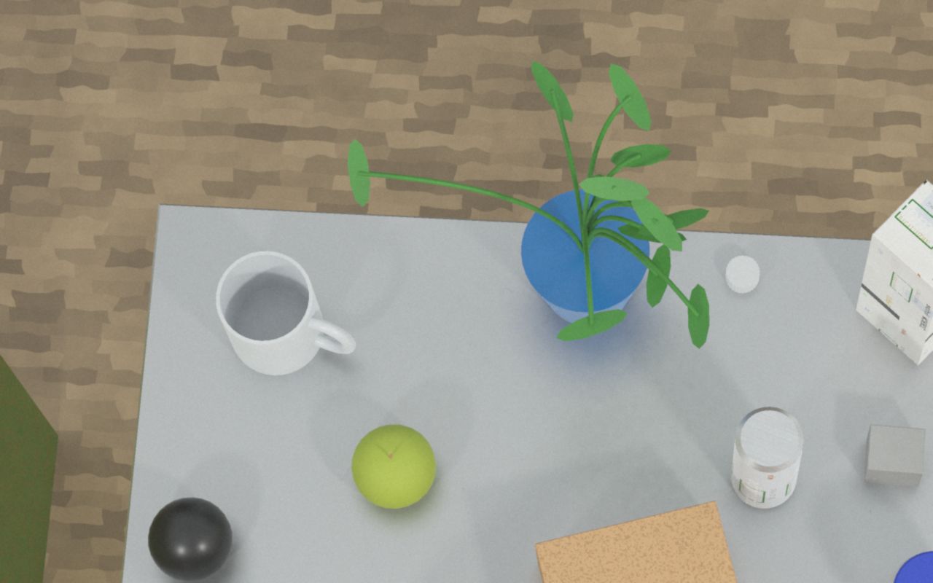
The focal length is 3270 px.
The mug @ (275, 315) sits 2.73 m from the camera.
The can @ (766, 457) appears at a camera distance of 2.54 m.
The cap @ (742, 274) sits 2.70 m from the camera.
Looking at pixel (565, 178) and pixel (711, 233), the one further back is pixel (565, 178).
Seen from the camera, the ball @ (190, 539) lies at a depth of 2.61 m.
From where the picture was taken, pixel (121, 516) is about 3.62 m away.
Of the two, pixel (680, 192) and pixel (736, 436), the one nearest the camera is pixel (736, 436).
